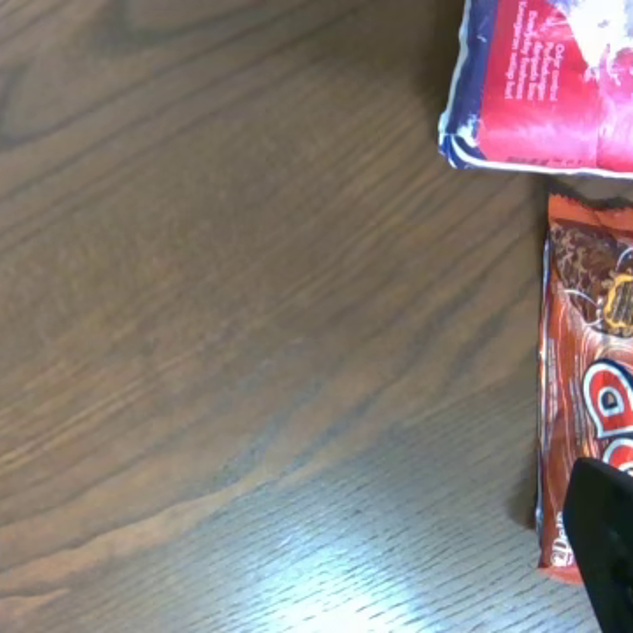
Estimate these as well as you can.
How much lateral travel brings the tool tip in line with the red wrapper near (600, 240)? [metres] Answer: right by 0.158 metres
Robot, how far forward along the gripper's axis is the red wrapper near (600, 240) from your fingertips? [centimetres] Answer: roughly 18.5 centimetres
